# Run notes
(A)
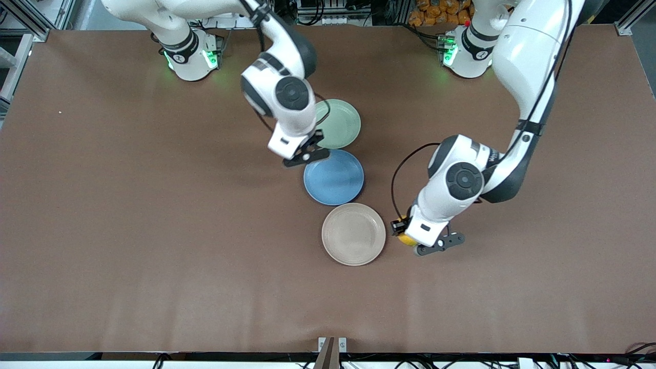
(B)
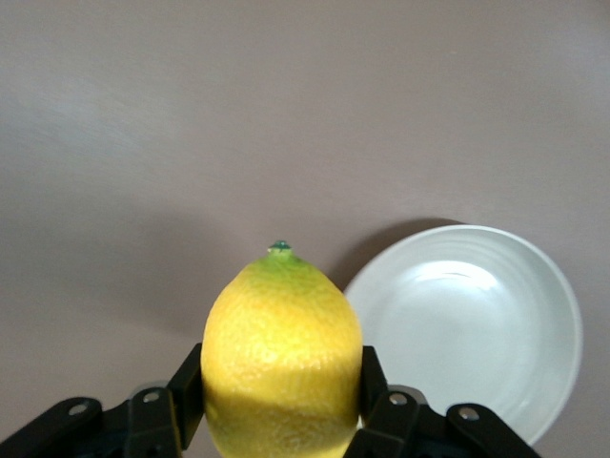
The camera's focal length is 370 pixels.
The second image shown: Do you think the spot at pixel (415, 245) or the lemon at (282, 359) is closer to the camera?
lemon at (282, 359)
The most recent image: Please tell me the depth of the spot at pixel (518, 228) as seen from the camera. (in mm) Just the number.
290
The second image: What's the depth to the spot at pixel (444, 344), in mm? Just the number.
288
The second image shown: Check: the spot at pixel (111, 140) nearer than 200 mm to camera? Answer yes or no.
no
